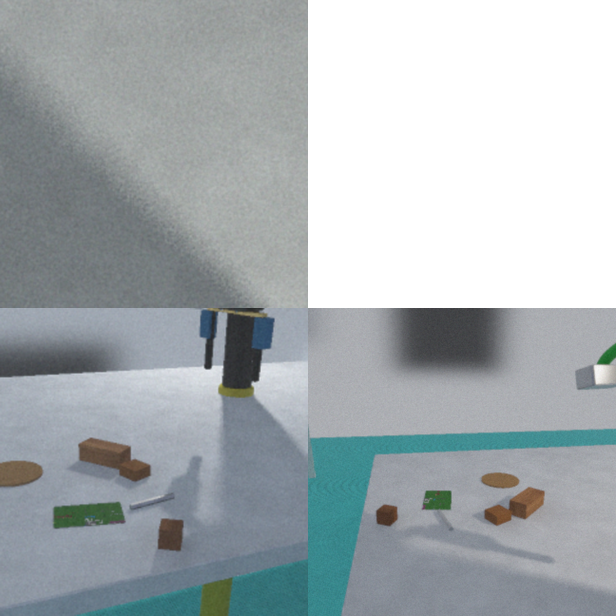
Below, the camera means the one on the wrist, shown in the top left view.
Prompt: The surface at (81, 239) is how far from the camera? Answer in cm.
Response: ~25.4 cm.

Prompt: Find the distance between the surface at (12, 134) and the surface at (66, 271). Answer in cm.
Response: ~6.6 cm.

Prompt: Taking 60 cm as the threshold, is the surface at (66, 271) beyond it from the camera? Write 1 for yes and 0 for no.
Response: 0

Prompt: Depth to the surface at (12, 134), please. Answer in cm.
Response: ~23.9 cm.

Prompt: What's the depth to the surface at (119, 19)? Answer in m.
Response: ~0.227 m.

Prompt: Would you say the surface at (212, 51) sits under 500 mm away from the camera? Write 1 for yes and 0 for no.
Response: 1

